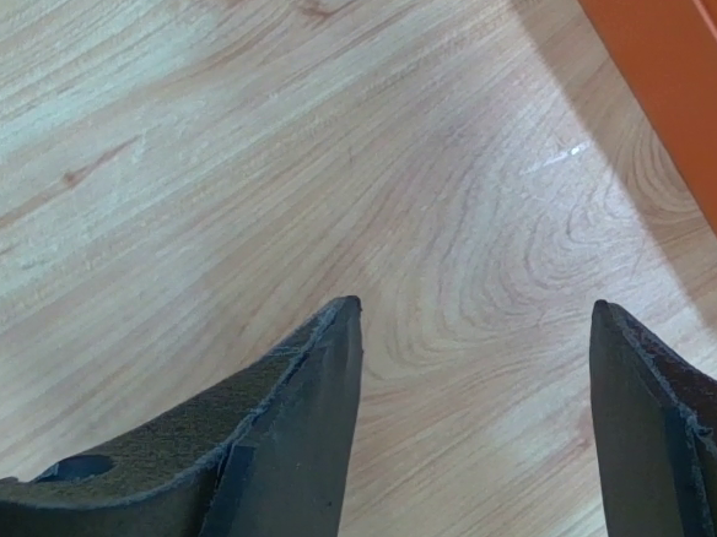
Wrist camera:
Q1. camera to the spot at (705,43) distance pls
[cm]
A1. About 17.7 cm.

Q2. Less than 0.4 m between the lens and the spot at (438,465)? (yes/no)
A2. Yes.

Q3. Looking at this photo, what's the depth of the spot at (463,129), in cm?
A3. About 22.0 cm.

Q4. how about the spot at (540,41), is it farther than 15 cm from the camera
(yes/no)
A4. Yes.

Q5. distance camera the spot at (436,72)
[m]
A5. About 0.219 m.

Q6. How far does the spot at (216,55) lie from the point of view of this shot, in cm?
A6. About 21.5 cm.

